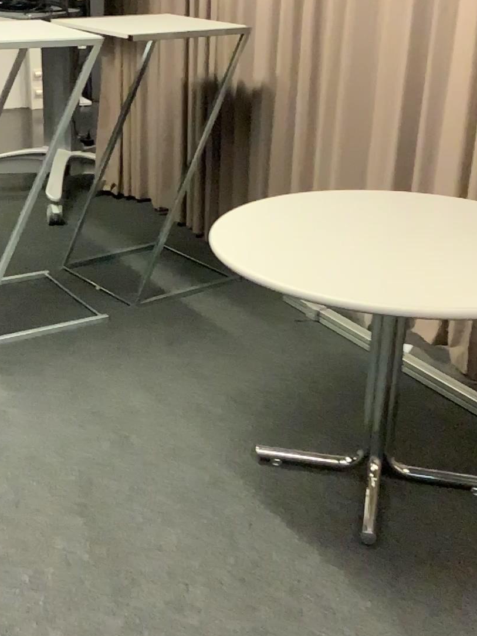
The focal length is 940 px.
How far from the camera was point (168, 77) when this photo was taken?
4.83 meters

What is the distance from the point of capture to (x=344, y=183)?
12.0 ft

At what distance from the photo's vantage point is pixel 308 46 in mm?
3733

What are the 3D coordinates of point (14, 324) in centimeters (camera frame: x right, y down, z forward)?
(-88, 2, 364)

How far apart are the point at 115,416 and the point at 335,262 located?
105 centimetres

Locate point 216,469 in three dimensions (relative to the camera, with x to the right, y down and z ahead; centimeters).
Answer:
(-6, 44, 276)

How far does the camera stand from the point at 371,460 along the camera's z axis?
2.65m

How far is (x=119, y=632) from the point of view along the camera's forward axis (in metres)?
2.10

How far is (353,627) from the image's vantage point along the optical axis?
2.16m

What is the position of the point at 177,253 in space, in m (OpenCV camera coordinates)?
(-0.29, -0.30, 4.41)

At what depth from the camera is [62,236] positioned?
4.44 metres

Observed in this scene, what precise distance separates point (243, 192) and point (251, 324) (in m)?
0.83

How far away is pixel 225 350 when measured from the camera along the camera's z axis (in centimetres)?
349

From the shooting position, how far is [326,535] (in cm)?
248

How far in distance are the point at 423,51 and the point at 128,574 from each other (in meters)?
1.99
